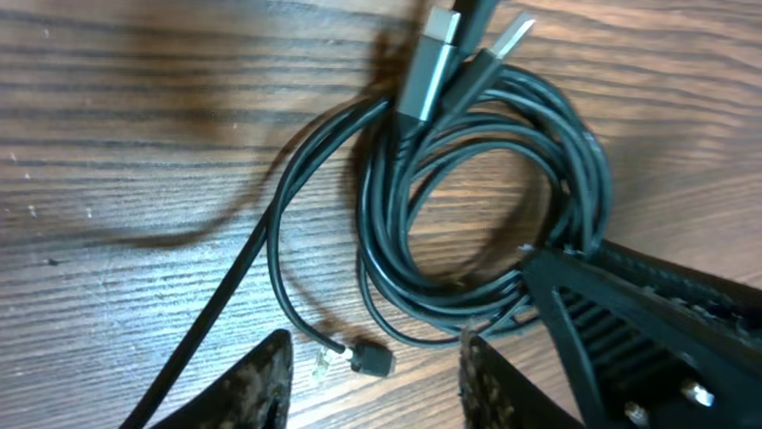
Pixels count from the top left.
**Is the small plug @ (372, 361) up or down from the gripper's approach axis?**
Down.

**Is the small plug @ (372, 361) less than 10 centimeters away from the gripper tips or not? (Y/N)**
Y.

